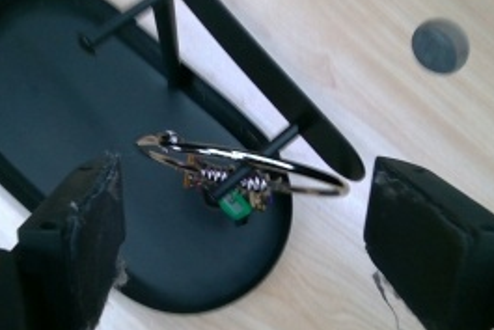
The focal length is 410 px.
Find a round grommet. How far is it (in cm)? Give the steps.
Position in the image: (439, 47)
Edges: (412, 45), (468, 45)
Size in pixels = 468 − 412 = 56 px
Physical size ≈ 5.0 cm
Depth = focal length × physical size ÷ size in pixels = 410 × 5.0 ÷ 56 = 36.6 cm
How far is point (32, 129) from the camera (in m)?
0.325
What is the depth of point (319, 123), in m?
0.128
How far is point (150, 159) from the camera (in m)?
0.325
